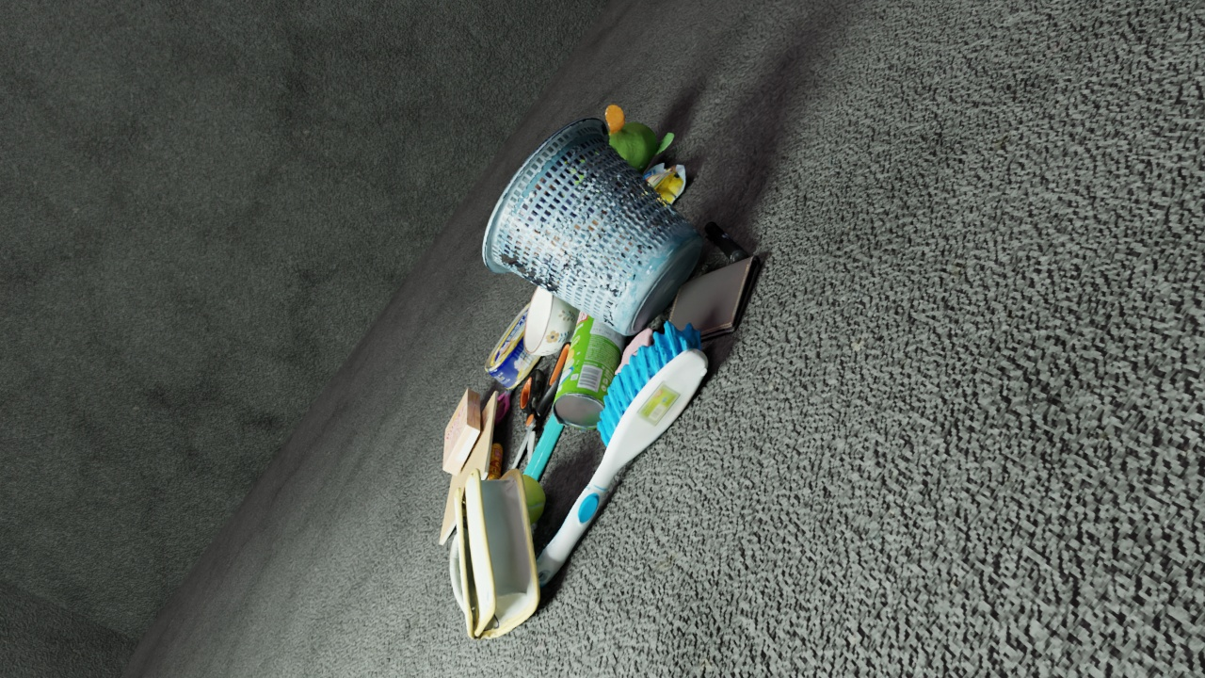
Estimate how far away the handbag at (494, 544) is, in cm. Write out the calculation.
Endpoints: (475, 471), (500, 636)
Actual size ≈ 18.5 cm
Size in pixels = √((500 − 475)² + (636 − 471)²) = 167 px
Focal length ≈ 860 px
Distance = focal length × actual size / size in pixels = 860 × 18.5 / 167 = 95.3 cm
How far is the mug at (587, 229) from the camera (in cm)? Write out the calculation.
Endpoints: (555, 224), (617, 223)
Actual size ≈ 9.5 cm
Size in pixels = √((617 − 555)² + (224 − 223)²) = 62 px
Distance = focal length × actual size / size in pixels = 860 × 9.5 / 62 = 131.8 cm
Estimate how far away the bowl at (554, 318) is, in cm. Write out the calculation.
Endpoints: (557, 297), (535, 356)
Actual size ≈ 9.4 cm
Size in pixels = √((557 − 535)² + (356 − 297)²) = 63 px
Distance = focal length × actual size / size in pixels = 860 × 9.4 / 63 = 128.3 cm
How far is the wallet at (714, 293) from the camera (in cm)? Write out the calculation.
Endpoints: (669, 321), (758, 258)
Actual size ≈ 12.2 cm
Size in pixels = √((758 − 669)² + (321 − 258)²) = 109 px
Distance = focal length × actual size / size in pixels = 860 × 12.2 / 109 = 96.3 cm
